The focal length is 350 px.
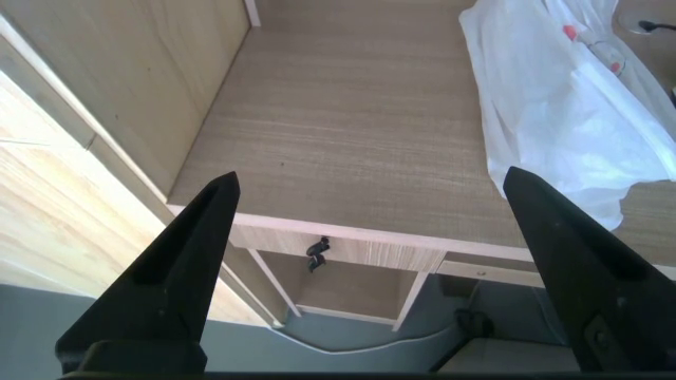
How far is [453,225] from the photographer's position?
34.6cm

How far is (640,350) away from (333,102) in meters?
0.41

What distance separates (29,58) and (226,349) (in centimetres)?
90.9

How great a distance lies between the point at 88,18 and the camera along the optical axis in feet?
0.83

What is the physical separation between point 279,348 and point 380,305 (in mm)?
315

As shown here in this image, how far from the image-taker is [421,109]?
16.99 inches

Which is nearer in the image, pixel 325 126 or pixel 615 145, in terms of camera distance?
pixel 615 145

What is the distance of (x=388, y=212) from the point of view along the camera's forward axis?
1.167 feet

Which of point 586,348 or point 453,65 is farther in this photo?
point 453,65

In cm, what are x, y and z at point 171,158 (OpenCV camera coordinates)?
(-17.8, -4.3, 37.4)

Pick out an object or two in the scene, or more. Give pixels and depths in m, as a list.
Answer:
- bag (560,116): 0.273 m

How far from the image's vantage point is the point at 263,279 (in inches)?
28.84

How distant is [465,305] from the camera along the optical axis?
989mm

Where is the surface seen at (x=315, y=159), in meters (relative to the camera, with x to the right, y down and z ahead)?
(-0.024, -0.043, 0.394)

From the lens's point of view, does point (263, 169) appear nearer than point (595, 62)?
No

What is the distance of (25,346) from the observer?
1.00 m

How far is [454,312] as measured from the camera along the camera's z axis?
980 millimetres

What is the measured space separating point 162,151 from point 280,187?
4.99 inches
